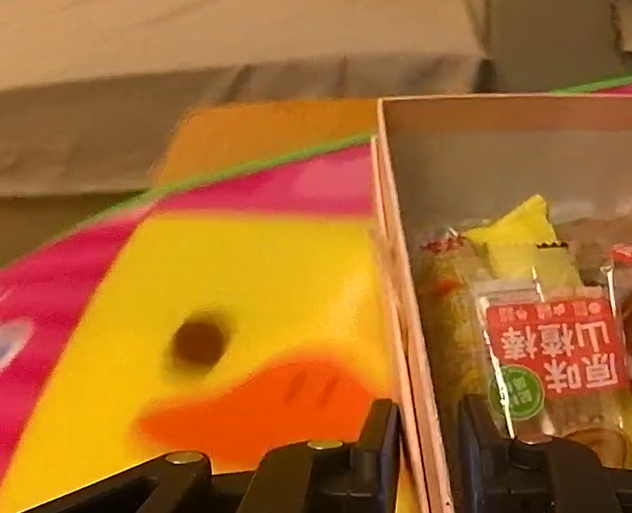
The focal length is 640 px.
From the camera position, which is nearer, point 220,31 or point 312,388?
point 312,388

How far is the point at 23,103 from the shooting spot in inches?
31.58

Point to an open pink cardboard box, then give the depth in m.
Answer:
(598, 115), 0.215 m

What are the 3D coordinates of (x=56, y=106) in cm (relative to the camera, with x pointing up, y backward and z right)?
(19.7, -80.2, -35.4)

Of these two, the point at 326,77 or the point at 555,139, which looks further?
the point at 326,77

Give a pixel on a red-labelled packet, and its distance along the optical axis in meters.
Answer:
(555, 369), 0.144 meters

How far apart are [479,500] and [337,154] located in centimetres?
26.7

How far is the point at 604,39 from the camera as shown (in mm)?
703

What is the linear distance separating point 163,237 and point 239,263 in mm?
44

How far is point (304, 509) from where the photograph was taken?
0.078 metres

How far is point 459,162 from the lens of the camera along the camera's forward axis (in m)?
0.226

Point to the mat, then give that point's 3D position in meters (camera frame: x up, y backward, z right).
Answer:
(219,292), at (-0.014, -0.251, -0.038)

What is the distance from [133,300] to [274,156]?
0.129m

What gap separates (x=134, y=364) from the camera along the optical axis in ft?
0.722

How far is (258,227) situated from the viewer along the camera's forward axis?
0.287m

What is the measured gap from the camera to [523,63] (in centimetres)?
73.3

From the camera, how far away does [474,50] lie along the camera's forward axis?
73.1 centimetres

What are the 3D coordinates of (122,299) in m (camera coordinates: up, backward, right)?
(-0.017, -0.251, -0.078)

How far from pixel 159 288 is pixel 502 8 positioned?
1.987 ft

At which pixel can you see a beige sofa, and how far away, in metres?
[168, 33], 0.816 metres

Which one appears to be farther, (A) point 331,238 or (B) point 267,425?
(A) point 331,238
